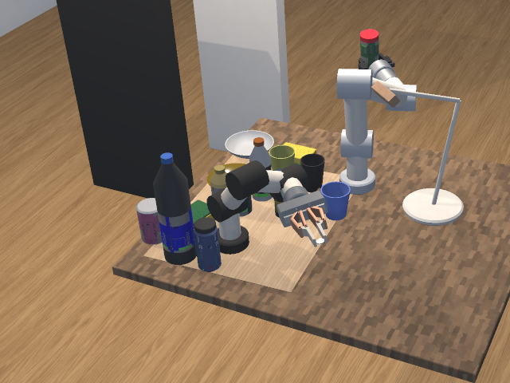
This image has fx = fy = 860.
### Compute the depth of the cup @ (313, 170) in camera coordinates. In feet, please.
8.1 feet.

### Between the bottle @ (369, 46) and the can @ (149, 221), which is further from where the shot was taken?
The bottle.

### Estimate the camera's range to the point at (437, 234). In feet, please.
7.6 feet.

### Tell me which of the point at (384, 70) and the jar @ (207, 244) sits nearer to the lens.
The jar @ (207, 244).

